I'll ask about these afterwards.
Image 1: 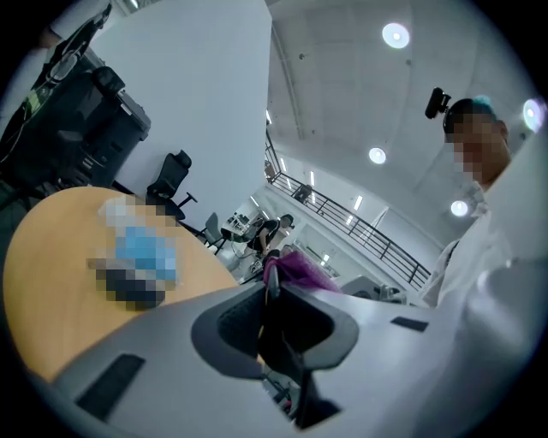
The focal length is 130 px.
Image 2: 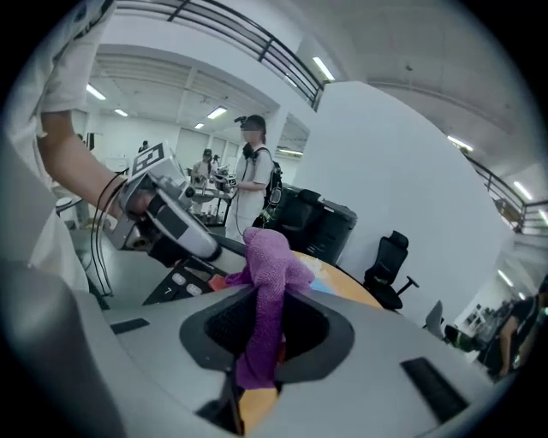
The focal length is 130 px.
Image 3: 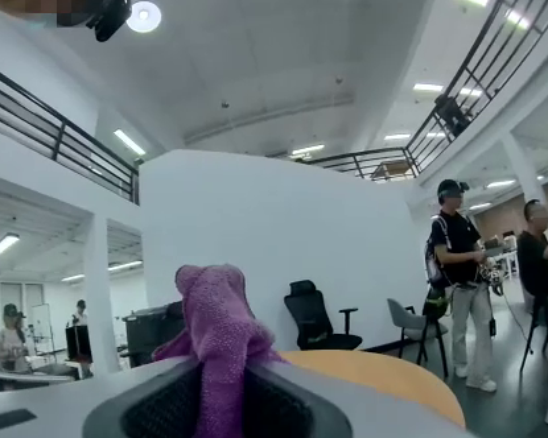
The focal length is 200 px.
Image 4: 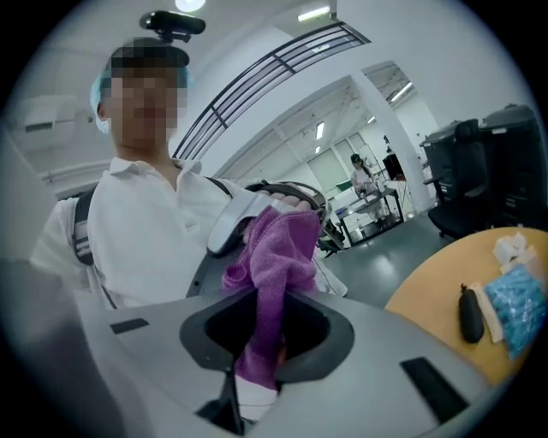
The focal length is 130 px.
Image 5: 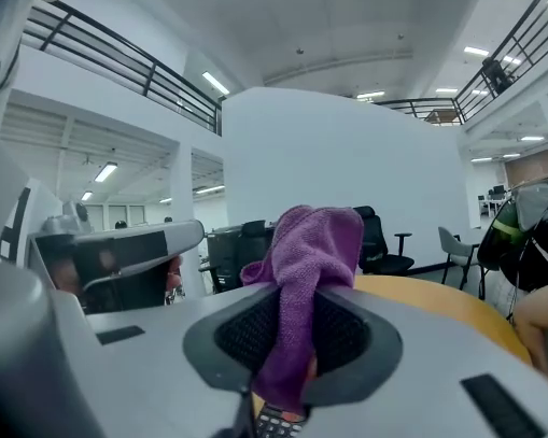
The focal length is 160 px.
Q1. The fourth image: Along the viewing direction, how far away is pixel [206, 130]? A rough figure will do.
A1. 208 cm

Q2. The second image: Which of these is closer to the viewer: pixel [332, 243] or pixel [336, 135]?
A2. pixel [332, 243]

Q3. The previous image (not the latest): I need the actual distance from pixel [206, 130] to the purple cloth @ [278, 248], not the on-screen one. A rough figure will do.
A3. 295 cm

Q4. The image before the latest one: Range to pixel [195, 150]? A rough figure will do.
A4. 229 cm

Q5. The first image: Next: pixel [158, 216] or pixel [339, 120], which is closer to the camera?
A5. pixel [158, 216]

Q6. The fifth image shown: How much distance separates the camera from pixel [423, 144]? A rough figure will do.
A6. 165 cm

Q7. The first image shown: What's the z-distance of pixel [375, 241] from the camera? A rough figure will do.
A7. 353 cm

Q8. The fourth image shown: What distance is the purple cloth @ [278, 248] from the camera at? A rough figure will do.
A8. 10 cm

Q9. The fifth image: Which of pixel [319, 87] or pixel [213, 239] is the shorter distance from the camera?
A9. pixel [213, 239]

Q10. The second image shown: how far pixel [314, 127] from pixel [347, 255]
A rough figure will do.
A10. 258 cm

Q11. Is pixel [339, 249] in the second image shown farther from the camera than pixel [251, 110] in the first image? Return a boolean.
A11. false

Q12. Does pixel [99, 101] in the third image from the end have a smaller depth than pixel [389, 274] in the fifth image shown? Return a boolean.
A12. false

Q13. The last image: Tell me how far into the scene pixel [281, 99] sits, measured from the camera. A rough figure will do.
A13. 236 cm

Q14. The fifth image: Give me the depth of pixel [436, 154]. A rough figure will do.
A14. 159 cm

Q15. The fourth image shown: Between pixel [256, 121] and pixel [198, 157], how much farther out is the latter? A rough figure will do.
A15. 53 cm

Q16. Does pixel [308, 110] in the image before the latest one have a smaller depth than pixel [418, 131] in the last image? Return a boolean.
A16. false

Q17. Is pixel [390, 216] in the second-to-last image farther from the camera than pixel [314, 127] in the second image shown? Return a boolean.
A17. false

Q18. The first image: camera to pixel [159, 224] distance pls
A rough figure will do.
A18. 56 cm

